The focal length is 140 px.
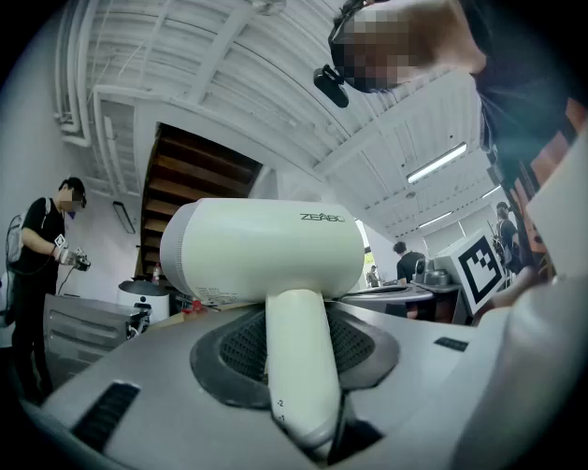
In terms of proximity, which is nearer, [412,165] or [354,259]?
[354,259]

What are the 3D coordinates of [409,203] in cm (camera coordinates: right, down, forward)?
(280.6, -76.4, 281.1)

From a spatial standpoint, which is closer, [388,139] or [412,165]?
[388,139]

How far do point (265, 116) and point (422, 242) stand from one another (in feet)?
18.85

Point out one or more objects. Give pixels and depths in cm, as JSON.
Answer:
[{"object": "hair dryer", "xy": [265, 252], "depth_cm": 7.5}]

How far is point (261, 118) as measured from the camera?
1189 millimetres

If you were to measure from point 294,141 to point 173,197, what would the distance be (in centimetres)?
162.6

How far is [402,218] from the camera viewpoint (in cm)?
348.2

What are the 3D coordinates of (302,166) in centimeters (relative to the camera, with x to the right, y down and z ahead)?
(10.2, -82.8, 160.3)

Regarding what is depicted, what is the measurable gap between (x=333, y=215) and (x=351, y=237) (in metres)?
0.02

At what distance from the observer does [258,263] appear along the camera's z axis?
74mm

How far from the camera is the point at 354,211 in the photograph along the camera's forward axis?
2.48 m

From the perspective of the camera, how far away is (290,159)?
1.48 m

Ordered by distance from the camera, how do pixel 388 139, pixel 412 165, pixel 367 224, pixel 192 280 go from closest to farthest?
pixel 192 280 < pixel 388 139 < pixel 412 165 < pixel 367 224

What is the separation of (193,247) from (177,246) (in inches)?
0.53

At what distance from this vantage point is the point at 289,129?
134.7 centimetres

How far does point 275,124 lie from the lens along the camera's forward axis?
1.28 m

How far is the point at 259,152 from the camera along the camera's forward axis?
4.381ft
